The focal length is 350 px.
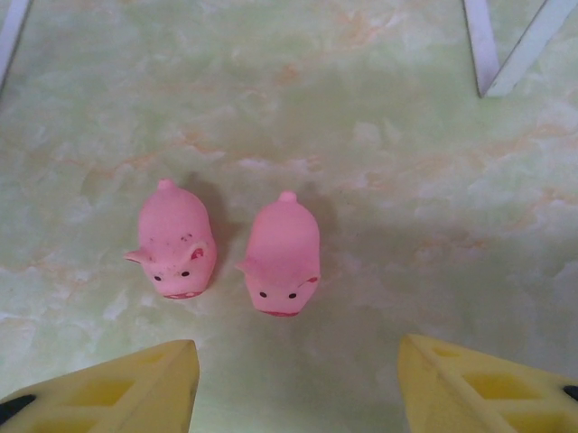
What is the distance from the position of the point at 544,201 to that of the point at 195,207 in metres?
0.157

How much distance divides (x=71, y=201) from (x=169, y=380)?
0.469ft

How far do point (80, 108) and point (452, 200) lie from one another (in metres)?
0.205

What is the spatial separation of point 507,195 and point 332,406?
0.122 m

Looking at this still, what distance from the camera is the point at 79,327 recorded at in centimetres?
15.8

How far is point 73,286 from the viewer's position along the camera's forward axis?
0.164 metres

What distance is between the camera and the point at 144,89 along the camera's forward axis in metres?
0.199

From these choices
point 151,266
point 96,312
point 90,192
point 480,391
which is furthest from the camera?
point 90,192

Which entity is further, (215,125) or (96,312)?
(215,125)

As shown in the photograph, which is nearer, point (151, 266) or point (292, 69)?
point (151, 266)

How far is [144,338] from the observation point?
0.154 meters

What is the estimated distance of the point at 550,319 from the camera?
0.144 meters

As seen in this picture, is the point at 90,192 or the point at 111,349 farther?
the point at 90,192

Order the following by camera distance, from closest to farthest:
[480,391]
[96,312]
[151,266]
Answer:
[480,391] → [151,266] → [96,312]

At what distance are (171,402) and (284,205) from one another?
0.280ft

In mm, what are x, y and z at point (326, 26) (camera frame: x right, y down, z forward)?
(20, -111, 203)

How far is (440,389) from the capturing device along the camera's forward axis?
71mm

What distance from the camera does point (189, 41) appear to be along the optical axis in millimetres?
207

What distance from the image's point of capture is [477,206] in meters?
0.161

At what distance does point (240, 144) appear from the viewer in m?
0.182

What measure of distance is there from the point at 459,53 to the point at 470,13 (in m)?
0.028

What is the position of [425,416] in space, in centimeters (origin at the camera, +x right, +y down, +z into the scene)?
(3.0, 4.5, 7.8)

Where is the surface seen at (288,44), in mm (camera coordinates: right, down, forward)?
(-2, -99, 200)
